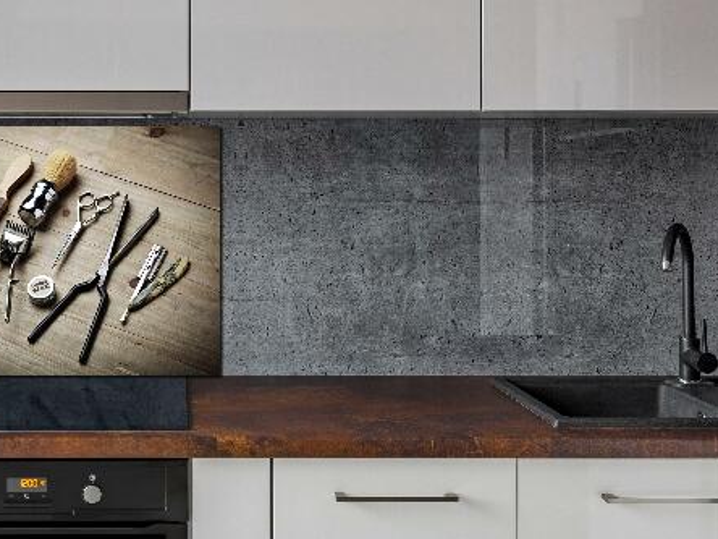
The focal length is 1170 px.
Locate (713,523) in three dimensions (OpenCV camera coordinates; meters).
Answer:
(0.56, 0.41, 1.97)

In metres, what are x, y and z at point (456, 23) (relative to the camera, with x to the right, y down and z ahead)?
(0.18, -0.45, 2.20)

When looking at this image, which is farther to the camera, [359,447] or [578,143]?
[578,143]

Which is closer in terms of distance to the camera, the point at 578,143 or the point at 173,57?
the point at 173,57

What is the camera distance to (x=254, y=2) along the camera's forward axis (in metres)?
2.15

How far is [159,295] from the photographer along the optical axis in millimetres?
2486

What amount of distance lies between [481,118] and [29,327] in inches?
41.6

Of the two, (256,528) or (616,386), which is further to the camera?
(616,386)

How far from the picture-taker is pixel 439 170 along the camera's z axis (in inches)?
101

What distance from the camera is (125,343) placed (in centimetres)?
247

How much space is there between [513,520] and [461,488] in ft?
0.32

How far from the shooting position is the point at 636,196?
2634 millimetres

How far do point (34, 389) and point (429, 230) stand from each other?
0.91 metres

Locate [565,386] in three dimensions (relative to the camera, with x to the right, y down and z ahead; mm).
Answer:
(419, 240, 2507)

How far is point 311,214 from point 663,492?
95cm

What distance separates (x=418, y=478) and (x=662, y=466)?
0.39 m

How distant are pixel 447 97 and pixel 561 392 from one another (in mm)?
693

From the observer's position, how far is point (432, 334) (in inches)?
102

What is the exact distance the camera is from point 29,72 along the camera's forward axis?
2.09 m

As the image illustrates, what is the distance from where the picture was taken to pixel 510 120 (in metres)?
2.59

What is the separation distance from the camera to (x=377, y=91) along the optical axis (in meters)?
2.18
